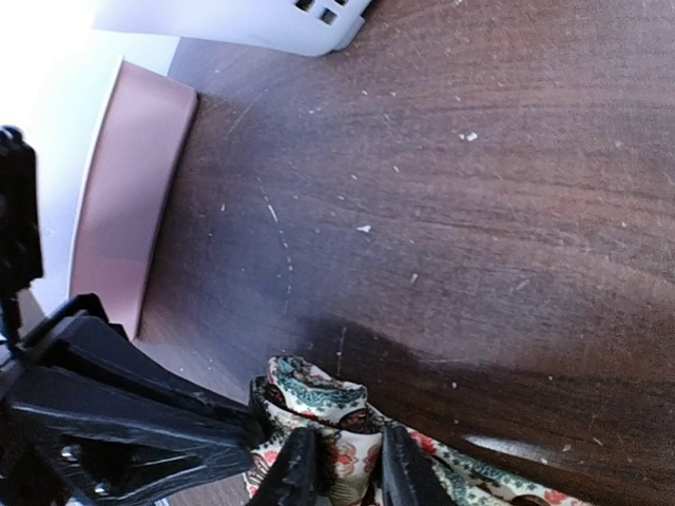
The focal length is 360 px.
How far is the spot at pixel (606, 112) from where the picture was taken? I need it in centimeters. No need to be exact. The camera is 7 cm from the spot at pixel (606, 112).
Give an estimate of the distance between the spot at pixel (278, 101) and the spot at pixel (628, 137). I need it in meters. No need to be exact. Best guess: 0.17 m.
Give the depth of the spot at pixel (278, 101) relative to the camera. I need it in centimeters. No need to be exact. Looks like 18 cm.
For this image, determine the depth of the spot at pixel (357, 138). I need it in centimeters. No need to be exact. 13 cm from the camera.
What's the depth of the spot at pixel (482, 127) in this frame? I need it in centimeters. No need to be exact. It's 9 cm away.
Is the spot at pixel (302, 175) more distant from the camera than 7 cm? Yes
